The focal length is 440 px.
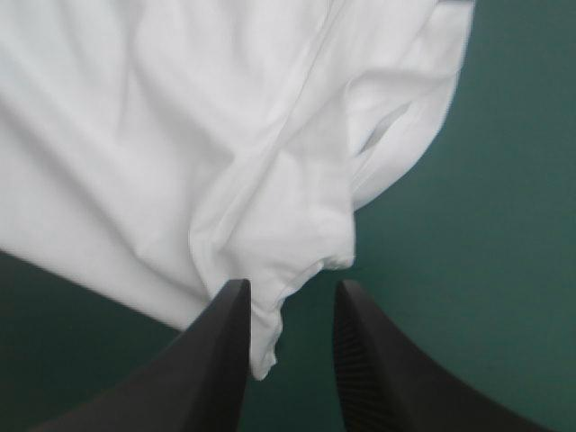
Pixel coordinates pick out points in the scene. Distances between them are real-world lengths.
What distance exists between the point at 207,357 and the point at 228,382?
13 millimetres

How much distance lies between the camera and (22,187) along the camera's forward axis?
0.253 m

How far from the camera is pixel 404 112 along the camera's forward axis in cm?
23.7

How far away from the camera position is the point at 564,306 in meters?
0.235

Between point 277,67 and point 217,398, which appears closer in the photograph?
point 217,398

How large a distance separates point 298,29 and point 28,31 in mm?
151

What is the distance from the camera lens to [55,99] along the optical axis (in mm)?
249

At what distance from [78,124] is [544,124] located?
25.0 cm

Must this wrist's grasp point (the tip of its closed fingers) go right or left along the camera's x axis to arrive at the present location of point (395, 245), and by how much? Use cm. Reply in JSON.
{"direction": "right", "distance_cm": 5.8}

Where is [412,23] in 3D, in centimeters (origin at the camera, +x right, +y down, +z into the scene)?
(6.4, -8.8, 23.0)

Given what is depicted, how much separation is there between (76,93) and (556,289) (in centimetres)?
27.9

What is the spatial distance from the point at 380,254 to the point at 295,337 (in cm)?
6.6

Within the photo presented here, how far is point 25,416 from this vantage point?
0.256 m

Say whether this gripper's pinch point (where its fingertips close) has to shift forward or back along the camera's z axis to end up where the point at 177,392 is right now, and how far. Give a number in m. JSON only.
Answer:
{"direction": "back", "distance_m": 0.053}

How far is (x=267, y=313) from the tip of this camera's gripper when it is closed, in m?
0.116

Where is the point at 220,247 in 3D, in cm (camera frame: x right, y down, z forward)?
(-3.6, 2.8, 23.8)

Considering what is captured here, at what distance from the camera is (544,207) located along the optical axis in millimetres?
235

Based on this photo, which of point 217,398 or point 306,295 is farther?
point 306,295

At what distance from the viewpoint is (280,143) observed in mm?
240

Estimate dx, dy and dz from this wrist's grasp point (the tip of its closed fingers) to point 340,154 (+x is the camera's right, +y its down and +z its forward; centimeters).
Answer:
(2.7, -5.3, 11.1)

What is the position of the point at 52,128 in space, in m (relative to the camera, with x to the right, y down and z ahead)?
(-0.128, -0.036, 0.245)

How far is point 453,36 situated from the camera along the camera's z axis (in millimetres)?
235

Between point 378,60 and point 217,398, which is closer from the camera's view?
point 217,398

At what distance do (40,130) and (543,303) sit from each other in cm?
28.6

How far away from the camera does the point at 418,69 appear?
0.234 m
